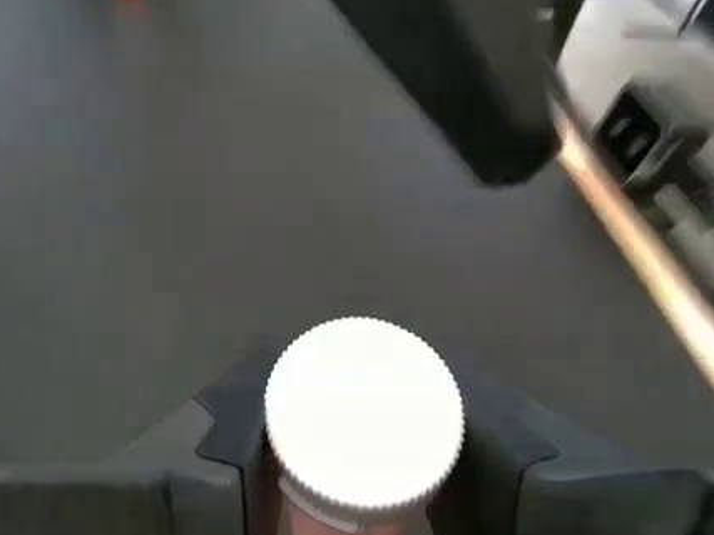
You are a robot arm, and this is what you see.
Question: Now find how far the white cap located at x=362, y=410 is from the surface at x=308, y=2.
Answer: about 47.8 centimetres

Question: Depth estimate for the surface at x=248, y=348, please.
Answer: about 23.5 centimetres

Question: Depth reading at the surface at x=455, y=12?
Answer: about 5.3 centimetres

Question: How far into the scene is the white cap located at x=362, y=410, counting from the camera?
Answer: about 7.8 centimetres

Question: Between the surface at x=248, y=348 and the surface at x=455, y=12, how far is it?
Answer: about 20.0 centimetres

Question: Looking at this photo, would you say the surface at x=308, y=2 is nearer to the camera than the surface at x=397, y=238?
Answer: no

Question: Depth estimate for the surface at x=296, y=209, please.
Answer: about 29.7 centimetres

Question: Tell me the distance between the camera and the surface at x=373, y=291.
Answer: about 26.5 centimetres

